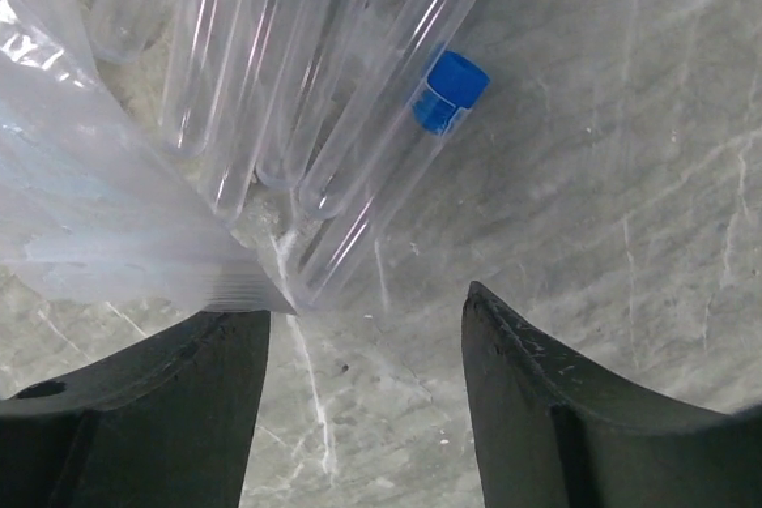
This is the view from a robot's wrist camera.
true width of the blue cap located at (458, 79) ... 1.2cm
longest side of the blue cap located at (458, 79) ... 1.9cm
depth of the blue cap located at (458, 79) ... 13.1cm
